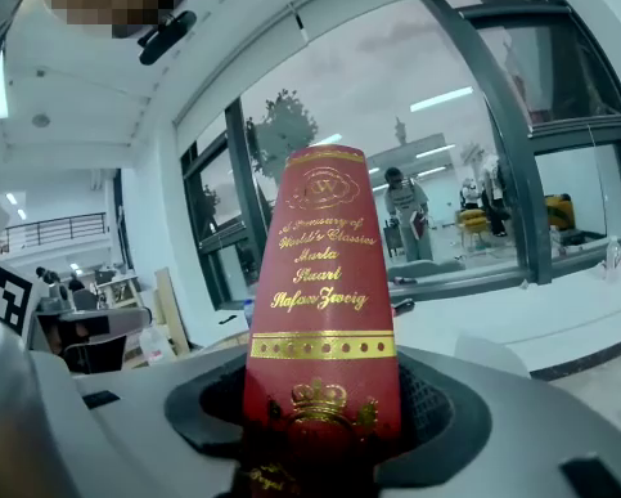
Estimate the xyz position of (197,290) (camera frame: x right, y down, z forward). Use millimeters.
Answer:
(-1289, 465, 2042)

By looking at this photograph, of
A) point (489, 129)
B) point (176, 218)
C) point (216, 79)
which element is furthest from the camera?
point (176, 218)

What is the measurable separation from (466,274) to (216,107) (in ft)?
7.931

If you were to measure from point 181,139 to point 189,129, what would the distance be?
20.5 centimetres

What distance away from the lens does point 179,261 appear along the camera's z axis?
6.351 feet

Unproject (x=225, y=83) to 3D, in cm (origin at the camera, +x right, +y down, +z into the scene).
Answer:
(-81.1, -152.4, 140.9)

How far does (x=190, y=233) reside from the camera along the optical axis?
6.779ft

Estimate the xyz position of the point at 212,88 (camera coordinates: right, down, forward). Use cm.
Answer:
(-100.1, -159.0, 151.3)

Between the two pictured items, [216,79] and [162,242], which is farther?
[162,242]

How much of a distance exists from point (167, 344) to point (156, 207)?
160.3 centimetres

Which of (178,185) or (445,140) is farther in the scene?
(178,185)

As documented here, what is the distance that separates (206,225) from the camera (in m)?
2.092

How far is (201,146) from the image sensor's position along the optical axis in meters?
1.818

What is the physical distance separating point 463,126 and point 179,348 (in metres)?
3.713

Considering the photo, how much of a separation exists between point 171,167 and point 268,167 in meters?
1.339

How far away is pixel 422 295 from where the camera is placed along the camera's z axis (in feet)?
3.287

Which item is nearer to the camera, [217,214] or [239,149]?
[239,149]

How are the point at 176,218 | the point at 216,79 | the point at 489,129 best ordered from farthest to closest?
the point at 176,218 > the point at 216,79 > the point at 489,129

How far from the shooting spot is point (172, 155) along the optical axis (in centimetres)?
195.4

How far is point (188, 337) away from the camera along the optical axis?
2.197 meters

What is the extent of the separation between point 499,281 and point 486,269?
0.162m

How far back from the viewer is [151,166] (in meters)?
1.996

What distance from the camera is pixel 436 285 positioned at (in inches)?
39.46
